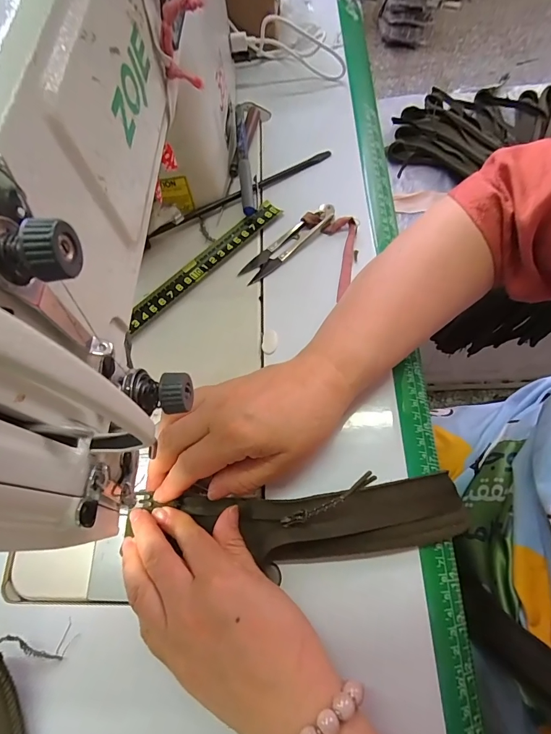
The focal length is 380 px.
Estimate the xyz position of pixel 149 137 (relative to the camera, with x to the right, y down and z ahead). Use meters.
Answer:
(-0.062, -0.111, 0.192)

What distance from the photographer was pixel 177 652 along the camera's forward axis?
0.184 metres

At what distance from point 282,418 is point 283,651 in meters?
0.119

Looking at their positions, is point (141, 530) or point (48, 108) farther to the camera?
point (141, 530)

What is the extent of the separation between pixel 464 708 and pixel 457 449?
0.252 meters

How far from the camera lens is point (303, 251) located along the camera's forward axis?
1.149 ft

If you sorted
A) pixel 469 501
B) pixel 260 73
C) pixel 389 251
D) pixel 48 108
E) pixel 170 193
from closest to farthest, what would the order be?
pixel 48 108, pixel 389 251, pixel 170 193, pixel 469 501, pixel 260 73

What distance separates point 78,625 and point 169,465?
119mm

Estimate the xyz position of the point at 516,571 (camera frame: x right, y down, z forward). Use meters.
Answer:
(0.193, 0.167, 0.309)

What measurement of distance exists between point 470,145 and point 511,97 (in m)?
0.177

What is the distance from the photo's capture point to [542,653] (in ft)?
0.875

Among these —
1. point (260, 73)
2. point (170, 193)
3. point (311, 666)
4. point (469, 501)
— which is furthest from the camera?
point (260, 73)

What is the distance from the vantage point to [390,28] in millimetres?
1725

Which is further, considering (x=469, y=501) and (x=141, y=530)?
(x=469, y=501)

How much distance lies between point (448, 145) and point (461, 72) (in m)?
1.215

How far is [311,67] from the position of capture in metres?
0.446

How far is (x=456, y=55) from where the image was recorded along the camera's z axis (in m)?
1.689

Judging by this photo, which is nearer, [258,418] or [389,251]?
[258,418]

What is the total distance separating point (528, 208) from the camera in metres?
0.262

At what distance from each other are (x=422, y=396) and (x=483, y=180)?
0.160 metres

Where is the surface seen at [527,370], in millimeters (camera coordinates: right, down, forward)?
(657, 13, 1039)

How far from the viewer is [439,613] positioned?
236 mm

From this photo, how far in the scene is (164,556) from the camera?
0.699ft
